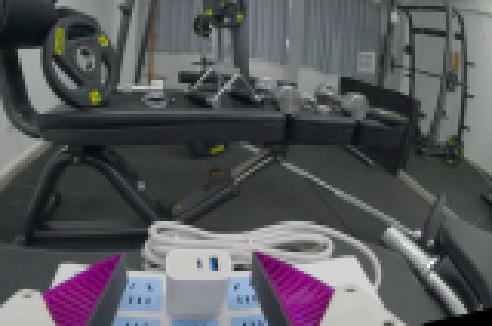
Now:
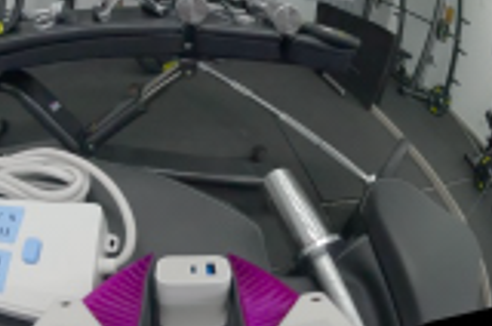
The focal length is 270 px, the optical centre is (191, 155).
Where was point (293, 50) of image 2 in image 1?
[362, 134]
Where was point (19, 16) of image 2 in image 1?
[113, 89]
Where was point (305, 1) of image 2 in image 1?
[325, 77]
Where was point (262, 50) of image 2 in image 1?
[342, 136]
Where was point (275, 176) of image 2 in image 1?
[391, 232]
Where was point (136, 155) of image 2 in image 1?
hidden
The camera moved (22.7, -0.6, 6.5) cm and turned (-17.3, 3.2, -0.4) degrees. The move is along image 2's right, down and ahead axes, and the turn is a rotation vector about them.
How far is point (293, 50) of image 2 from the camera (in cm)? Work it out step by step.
Same point in image 1: (362, 134)
Lens distortion: too large to triangulate
Estimated depth ≈ 60.5 cm
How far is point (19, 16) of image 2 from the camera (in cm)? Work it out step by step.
Same point in image 1: (113, 89)
Lens distortion: too large to triangulate
Estimated depth ≈ 57.6 cm
